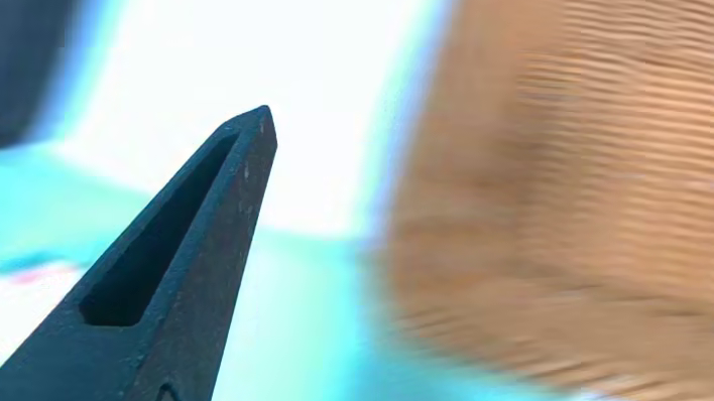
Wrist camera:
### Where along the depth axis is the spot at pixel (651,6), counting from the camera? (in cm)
Its depth is about 28.5 centimetres.

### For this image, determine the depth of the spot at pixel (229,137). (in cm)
The camera is 12.0 centimetres from the spot at pixel (229,137).

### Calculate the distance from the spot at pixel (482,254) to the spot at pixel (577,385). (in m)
Just about 0.079 metres.

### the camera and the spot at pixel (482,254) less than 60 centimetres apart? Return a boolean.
True

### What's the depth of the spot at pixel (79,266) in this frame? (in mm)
About 389 millimetres.

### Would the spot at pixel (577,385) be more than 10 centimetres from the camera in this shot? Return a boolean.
True

